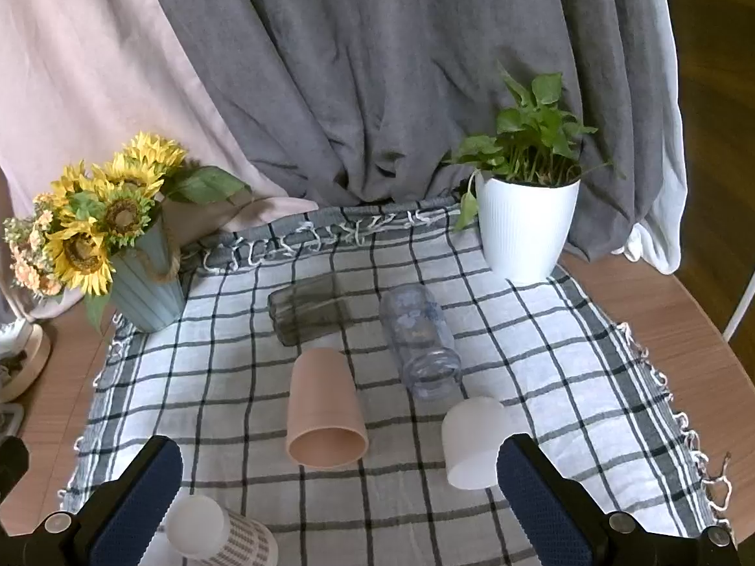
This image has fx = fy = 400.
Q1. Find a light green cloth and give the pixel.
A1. no light green cloth in this image

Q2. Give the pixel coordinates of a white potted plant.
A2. [528, 224]

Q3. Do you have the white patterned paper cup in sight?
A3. yes

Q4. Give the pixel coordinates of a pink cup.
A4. [325, 408]

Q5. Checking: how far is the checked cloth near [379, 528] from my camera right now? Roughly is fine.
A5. about 13 inches

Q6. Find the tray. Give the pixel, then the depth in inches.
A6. not in this picture

